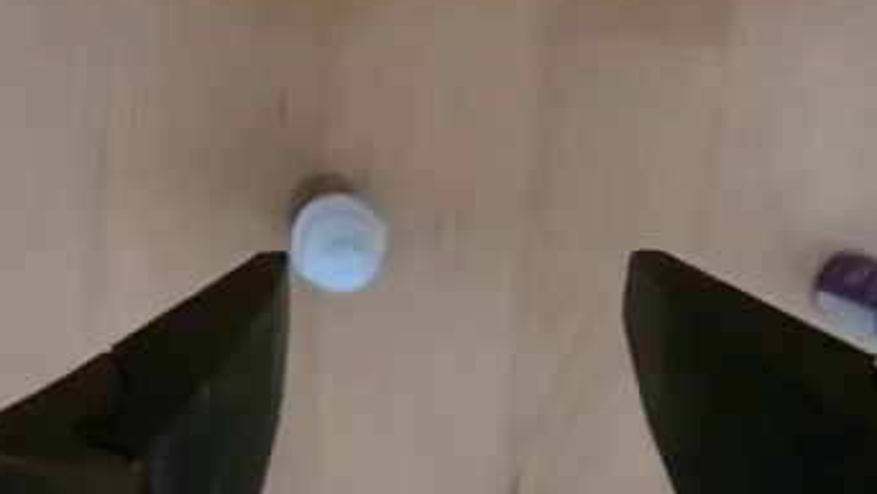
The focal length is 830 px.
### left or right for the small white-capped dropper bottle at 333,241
Left

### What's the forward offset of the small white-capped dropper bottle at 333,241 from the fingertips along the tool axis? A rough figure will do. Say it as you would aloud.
Four centimetres

